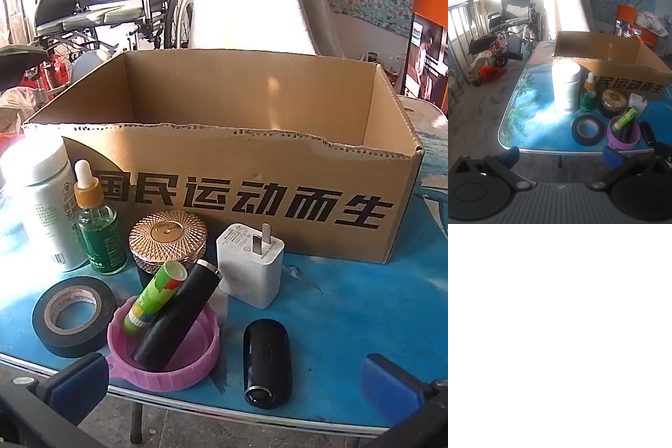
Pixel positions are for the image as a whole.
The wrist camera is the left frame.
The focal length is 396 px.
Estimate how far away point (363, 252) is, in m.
0.321
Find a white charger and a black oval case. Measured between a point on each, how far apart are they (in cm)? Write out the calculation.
White charger: at (251, 265), depth ≈ 27.0 cm
Black oval case: at (267, 362), depth ≈ 25.0 cm
Gap in the image plane ≈ 6.4 cm
Depth gap = 27.0 - 25.0 = 2.0 cm
Distance = √(gap in the image plane² + depth gap²) = √(6.4² + 2.0²) = 6.7 cm
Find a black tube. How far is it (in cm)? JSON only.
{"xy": [178, 318], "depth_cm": 24.9}
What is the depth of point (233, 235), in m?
0.284
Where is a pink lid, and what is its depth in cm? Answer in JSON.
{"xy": [170, 360], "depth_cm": 24.7}
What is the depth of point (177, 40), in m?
1.423
